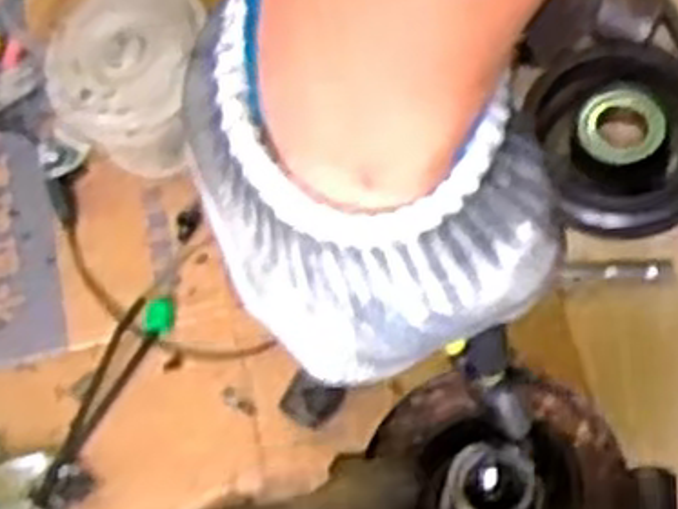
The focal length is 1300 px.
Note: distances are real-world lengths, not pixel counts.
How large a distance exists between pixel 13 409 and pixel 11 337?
4.4 cm

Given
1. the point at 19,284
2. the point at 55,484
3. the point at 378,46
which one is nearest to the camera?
the point at 378,46

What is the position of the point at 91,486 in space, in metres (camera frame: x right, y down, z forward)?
(-0.126, 0.119, 0.674)

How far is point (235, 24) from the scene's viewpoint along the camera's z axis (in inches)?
11.10

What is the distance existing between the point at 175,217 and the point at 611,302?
25.2 cm

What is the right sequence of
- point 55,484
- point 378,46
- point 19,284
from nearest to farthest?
point 378,46, point 55,484, point 19,284

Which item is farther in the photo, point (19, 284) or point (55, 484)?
point (19, 284)

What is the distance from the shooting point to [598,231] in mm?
714

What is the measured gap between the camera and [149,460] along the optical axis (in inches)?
26.70

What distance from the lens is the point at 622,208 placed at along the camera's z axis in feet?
2.31

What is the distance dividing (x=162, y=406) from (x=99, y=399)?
3.6 centimetres

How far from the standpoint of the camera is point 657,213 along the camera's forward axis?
70.5cm

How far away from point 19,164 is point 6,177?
11mm

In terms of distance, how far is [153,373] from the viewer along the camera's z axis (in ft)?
2.30

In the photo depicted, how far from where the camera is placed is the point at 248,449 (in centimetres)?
67.8

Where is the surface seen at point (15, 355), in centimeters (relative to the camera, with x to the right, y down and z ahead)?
(-17.6, 5.5, 72.1)

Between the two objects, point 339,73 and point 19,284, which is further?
point 19,284

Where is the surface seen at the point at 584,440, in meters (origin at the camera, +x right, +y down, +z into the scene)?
(0.090, 0.069, 0.471)

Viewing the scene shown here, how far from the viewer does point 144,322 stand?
0.71 metres

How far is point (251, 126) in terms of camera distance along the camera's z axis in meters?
0.28

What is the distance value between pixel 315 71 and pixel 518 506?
245 mm

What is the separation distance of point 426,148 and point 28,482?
467 millimetres
